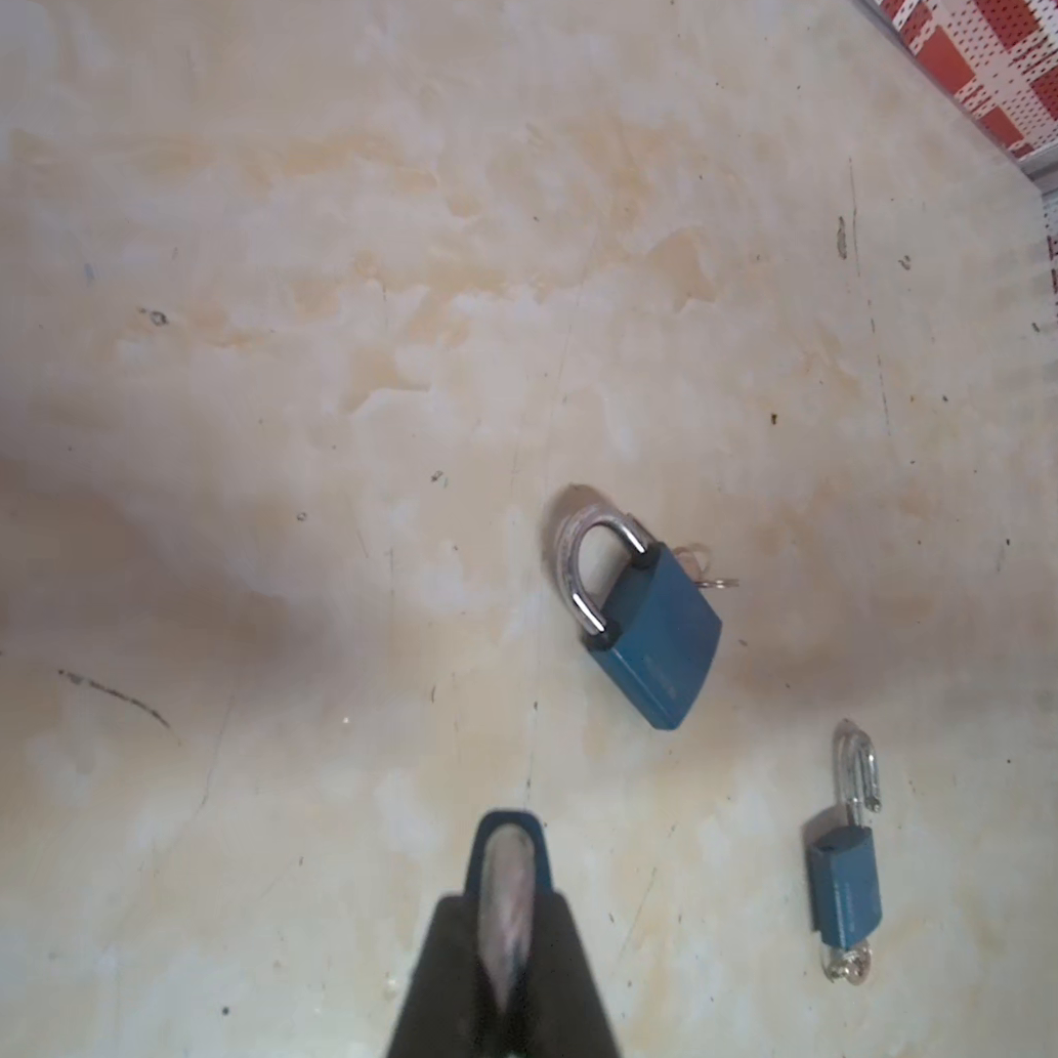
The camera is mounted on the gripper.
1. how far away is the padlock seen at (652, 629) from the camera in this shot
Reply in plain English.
Looks like 21.9 cm.
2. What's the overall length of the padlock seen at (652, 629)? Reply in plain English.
Maybe 6.9 cm.
